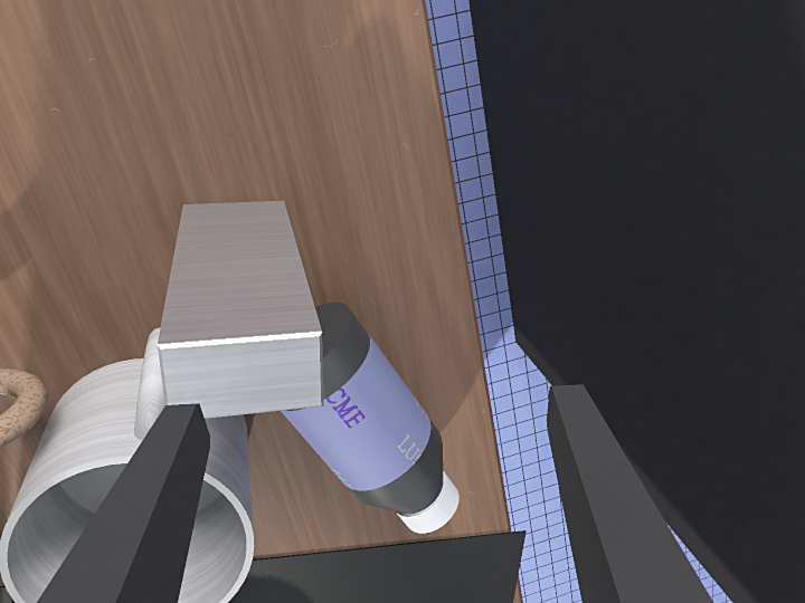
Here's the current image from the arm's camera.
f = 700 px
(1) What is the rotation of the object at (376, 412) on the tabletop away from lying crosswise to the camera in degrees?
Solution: 59°.
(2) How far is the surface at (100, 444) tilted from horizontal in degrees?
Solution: 90°.
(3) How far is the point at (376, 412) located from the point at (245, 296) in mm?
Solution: 106 mm.
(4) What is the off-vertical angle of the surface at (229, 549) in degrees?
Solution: 0°.
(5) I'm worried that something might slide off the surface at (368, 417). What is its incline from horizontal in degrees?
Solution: 17°.
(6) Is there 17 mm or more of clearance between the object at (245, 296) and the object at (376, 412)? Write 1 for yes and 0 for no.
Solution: 1
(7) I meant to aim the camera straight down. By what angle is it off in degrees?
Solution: 27°.
